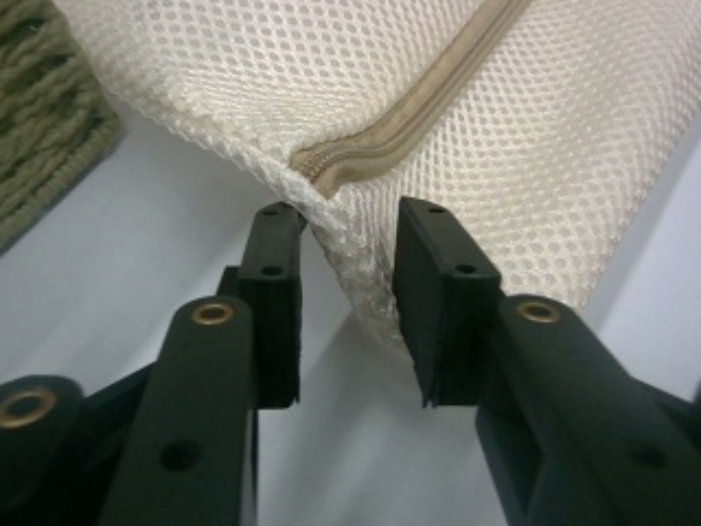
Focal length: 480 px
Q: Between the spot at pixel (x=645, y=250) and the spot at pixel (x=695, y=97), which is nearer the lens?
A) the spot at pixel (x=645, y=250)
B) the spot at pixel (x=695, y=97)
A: A
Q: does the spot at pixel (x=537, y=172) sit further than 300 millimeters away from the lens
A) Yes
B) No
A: B
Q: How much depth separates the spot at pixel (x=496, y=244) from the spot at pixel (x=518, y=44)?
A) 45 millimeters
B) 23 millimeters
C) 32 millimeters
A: A
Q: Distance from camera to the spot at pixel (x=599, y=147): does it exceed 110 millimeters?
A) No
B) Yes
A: B
